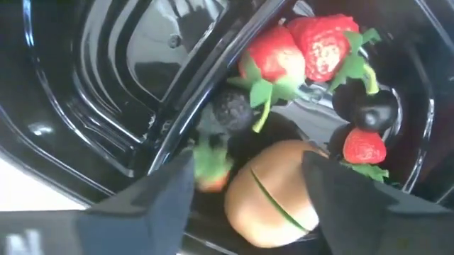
- What forward distance along the tool axis separates the fingertips from the bumpy dark berry? No need to be exact.
- It's 9 mm.
- Would the gripper have to move left or right to meet the smaller strawberry?
- The smaller strawberry? right.
- Tell me the along-axis distance from the gripper's tips to the smaller strawberry. No need to be exact.
- 23 mm or so.
- Move the end effector until it points at the bumpy dark berry — how far in each direction, sideways and vertical? No need to be exact.
- 9 mm to the left and 25 mm up to line up with the bumpy dark berry.
